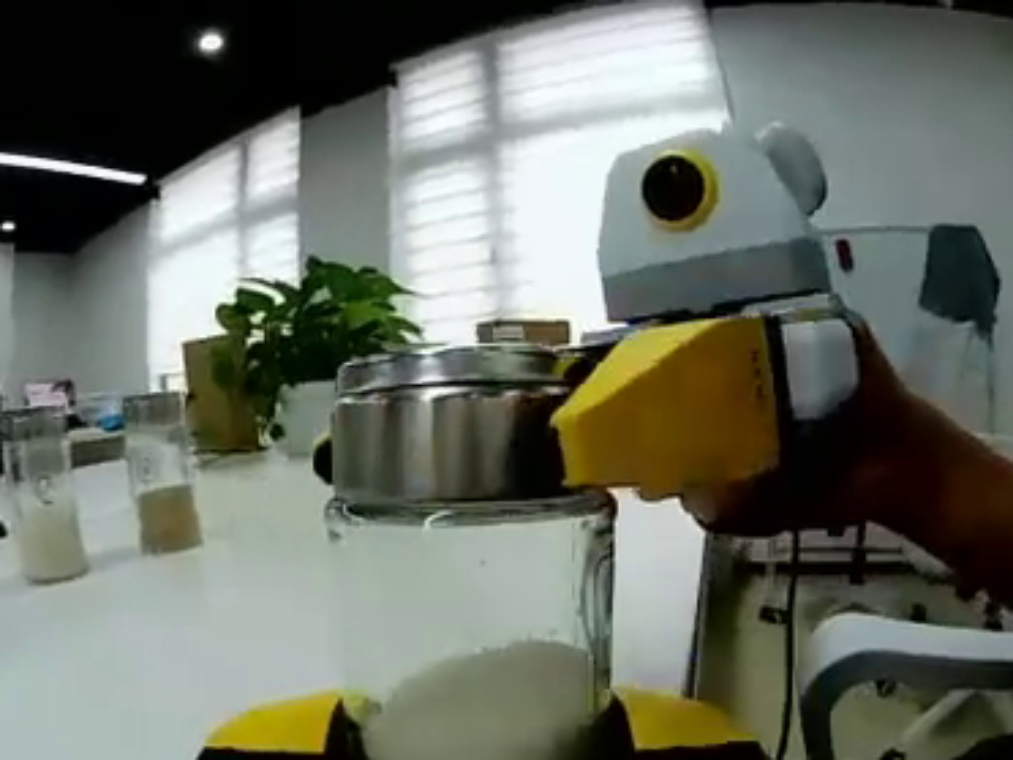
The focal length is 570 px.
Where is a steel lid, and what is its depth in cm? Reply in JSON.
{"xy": [439, 429], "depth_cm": 7.7}
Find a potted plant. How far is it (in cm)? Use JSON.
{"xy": [309, 328], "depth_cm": 94.2}
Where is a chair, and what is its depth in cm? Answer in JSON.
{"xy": [902, 668], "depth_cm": 27.0}
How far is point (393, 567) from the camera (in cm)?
8.0
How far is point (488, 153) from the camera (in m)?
2.464
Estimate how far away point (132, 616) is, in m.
0.258
